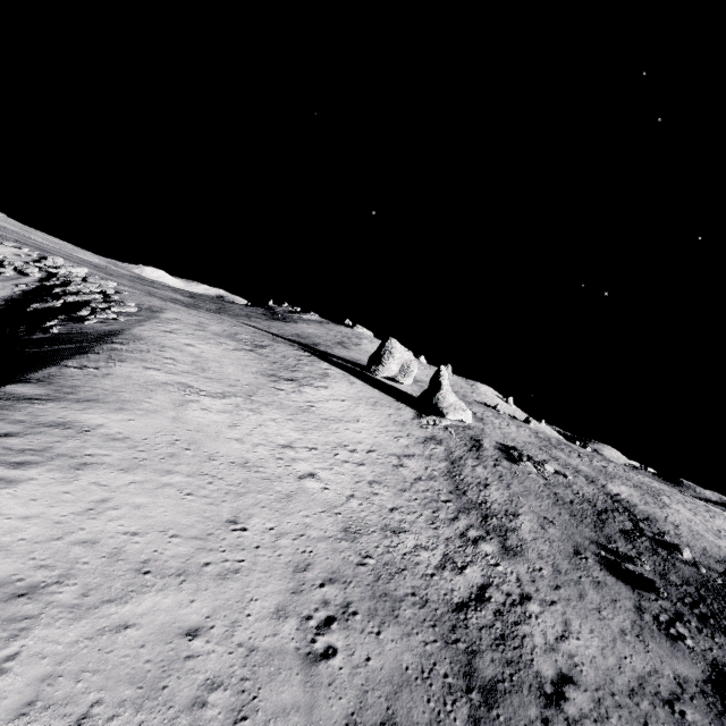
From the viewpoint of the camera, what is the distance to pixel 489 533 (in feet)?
81.4

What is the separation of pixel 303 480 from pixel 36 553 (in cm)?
1317

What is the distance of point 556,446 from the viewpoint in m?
52.5

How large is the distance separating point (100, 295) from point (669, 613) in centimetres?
5353

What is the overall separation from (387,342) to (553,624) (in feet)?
135

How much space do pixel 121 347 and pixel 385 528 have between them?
22578mm

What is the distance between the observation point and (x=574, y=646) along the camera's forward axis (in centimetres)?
1697

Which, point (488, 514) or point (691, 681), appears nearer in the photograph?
point (691, 681)

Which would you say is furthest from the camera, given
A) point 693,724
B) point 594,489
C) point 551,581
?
point 594,489

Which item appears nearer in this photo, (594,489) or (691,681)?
(691,681)

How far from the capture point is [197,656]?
9.64m

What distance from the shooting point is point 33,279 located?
4169 cm

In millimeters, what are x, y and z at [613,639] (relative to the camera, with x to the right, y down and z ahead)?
(12608, 13923, 18297)

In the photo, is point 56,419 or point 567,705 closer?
point 567,705

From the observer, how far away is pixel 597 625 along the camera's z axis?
19.0 m

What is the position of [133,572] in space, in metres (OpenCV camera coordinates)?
(-6.98, 6.36, 11.02)

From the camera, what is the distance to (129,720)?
25.0ft

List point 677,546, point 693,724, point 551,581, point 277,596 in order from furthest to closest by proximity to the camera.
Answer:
point 677,546 → point 551,581 → point 693,724 → point 277,596

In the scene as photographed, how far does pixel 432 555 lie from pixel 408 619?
5.89 m

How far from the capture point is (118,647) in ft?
29.2

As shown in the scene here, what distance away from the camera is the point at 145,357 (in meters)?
26.7

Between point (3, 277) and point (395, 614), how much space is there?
2135 inches

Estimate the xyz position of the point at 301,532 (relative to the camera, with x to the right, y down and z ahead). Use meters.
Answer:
(-2.96, 8.11, 17.36)
